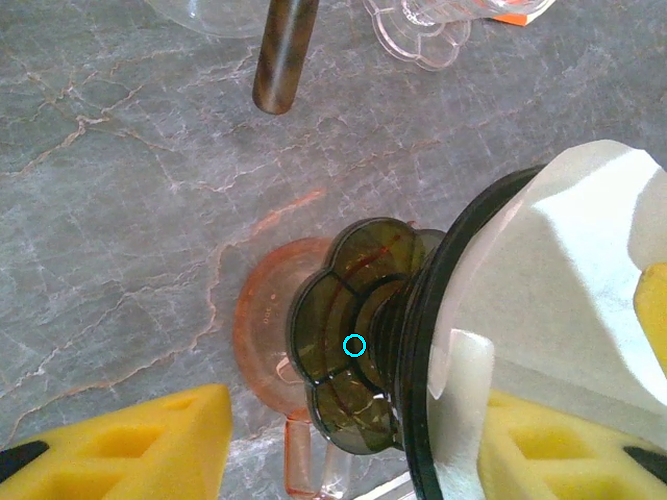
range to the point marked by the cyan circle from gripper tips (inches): 2.4
